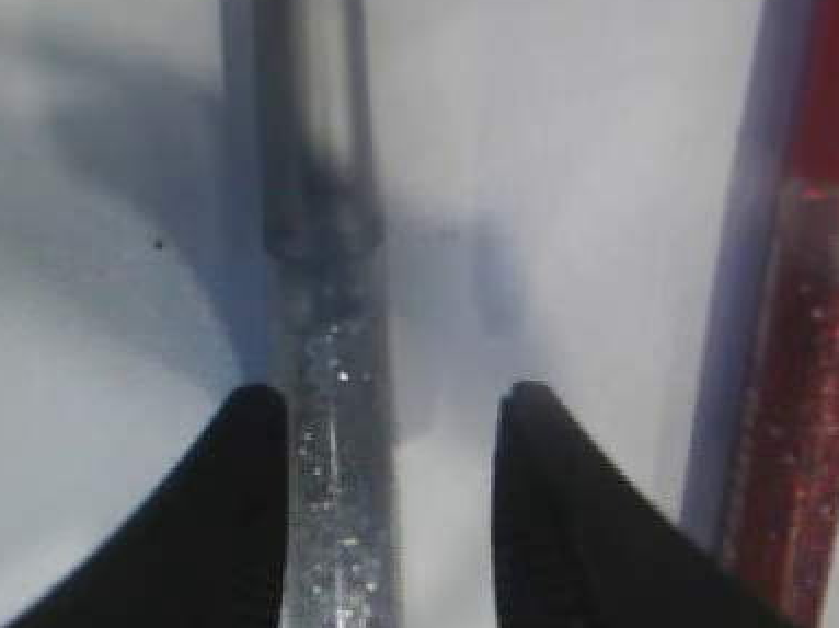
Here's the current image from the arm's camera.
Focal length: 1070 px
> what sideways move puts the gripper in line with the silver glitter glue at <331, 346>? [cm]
left by 0.7
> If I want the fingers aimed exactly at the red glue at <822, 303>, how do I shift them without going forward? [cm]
right by 5.3, then up by 1.1
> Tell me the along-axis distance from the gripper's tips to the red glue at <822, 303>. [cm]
1.8
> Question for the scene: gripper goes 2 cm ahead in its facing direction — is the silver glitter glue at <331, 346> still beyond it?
No.
